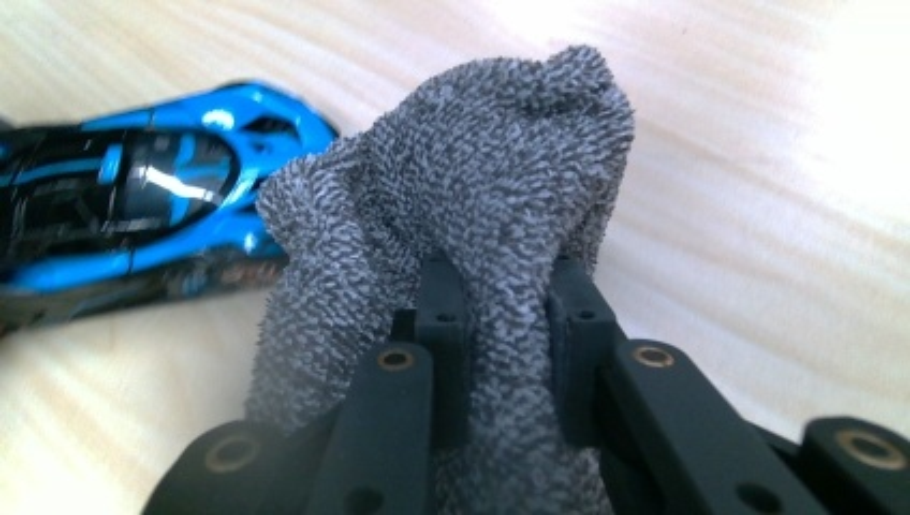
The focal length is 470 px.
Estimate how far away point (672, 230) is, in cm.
14.4
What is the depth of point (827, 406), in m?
0.12
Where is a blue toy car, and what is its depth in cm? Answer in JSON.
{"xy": [134, 230], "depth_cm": 13.4}
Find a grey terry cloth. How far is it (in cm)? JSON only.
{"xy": [479, 177], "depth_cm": 8.2}
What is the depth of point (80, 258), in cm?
13.2
